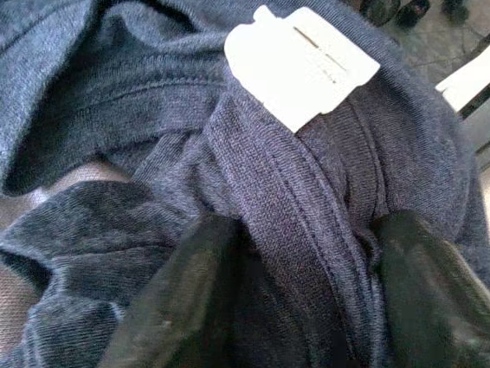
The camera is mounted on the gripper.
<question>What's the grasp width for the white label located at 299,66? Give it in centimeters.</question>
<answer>3.1 centimeters</answer>
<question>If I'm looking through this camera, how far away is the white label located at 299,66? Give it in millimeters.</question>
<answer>90 millimeters</answer>
